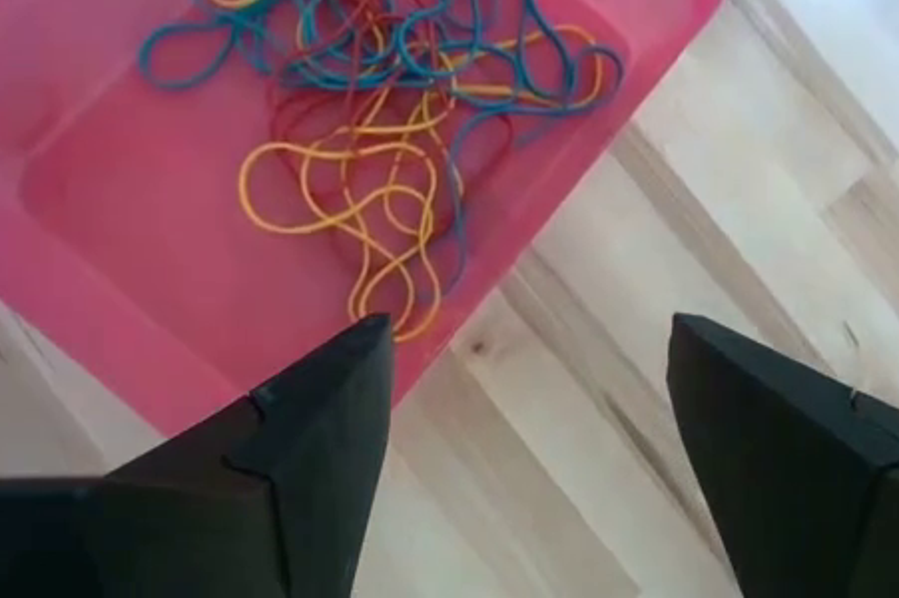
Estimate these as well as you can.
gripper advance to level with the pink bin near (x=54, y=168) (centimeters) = 16.2
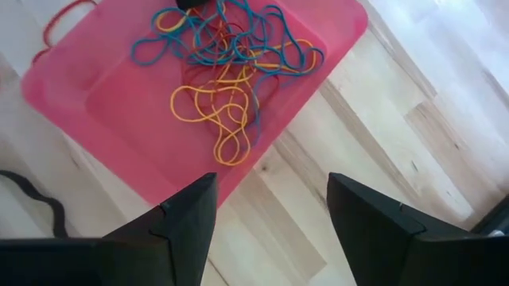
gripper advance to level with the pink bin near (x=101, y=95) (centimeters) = 17.3
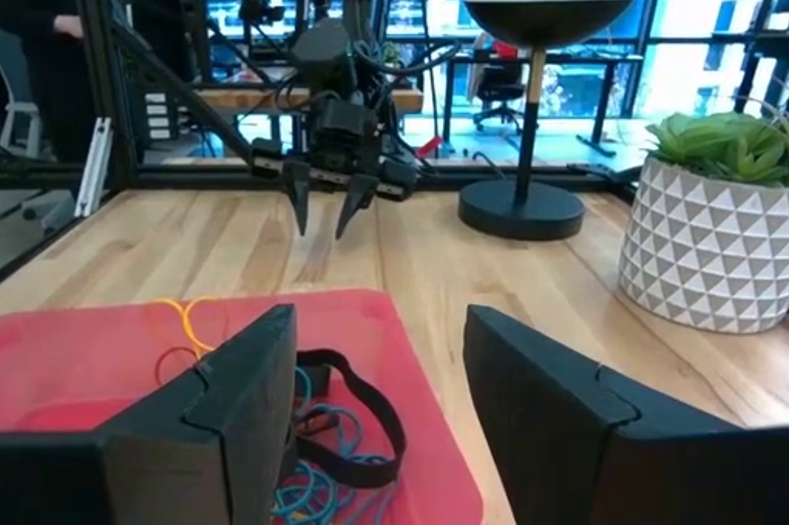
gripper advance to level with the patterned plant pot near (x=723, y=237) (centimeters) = 25.9
